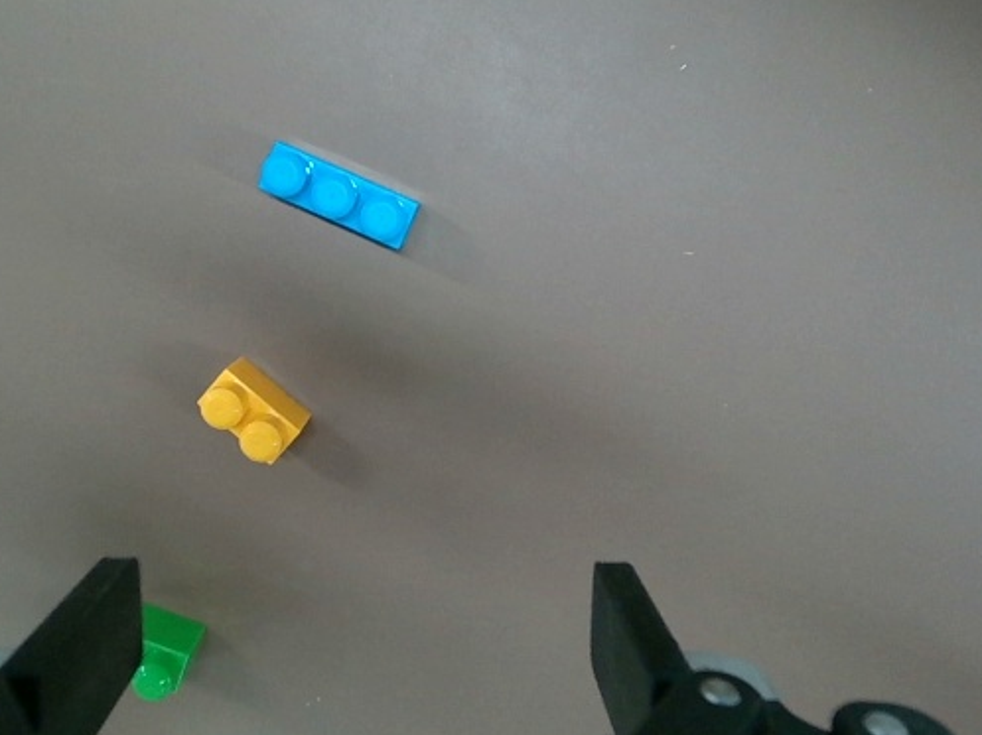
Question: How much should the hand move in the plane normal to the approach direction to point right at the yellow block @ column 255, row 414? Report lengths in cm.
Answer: left: 9.3cm / down: 4.5cm

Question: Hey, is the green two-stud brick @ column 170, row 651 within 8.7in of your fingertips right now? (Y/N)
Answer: N

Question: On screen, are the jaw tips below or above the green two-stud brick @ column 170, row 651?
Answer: above

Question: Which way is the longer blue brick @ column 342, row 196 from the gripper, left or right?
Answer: left

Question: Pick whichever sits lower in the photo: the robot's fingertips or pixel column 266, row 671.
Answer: pixel column 266, row 671

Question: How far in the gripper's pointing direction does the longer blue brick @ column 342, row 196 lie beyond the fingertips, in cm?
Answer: roughly 29.1cm

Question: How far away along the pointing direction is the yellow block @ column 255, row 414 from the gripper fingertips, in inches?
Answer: roughly 12.4in

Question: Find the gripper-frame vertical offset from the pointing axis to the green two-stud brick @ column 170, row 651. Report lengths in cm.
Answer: down: 21.5cm

